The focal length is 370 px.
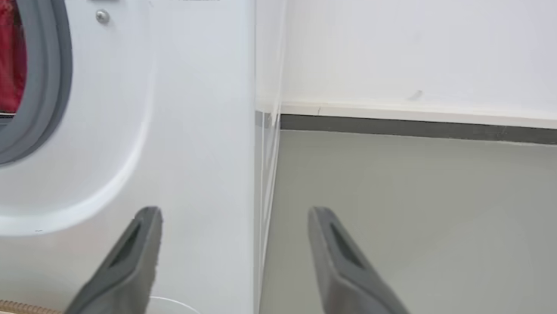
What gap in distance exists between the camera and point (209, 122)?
265 mm

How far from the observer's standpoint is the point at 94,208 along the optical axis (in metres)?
0.334

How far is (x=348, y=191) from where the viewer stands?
80.0 centimetres

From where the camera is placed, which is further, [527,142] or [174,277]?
[527,142]

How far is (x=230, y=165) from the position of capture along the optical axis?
0.288 m

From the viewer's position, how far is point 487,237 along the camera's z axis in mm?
705

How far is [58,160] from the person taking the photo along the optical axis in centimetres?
32.6

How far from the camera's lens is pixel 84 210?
34.2 cm

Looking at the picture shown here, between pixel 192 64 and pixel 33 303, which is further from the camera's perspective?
pixel 33 303

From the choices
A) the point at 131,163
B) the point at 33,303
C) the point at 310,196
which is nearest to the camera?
the point at 131,163

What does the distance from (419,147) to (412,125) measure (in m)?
0.058

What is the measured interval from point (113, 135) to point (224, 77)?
0.122m

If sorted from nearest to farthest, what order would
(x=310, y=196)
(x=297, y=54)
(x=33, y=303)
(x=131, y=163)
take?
1. (x=131, y=163)
2. (x=33, y=303)
3. (x=310, y=196)
4. (x=297, y=54)

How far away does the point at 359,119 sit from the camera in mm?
945

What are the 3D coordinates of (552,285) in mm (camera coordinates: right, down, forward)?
(445, 209, 629)

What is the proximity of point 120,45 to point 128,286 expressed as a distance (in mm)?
219

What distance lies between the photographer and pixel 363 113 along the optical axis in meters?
0.928

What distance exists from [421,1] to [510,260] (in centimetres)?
50.5

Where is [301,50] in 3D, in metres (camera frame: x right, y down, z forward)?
(0.048, -0.235, 0.864)

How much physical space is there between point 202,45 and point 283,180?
60.6 centimetres

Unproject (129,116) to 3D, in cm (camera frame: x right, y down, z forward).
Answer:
(-11.8, -3.3, 28.5)

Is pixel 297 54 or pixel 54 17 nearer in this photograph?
pixel 54 17

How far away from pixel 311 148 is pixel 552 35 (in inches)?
20.10
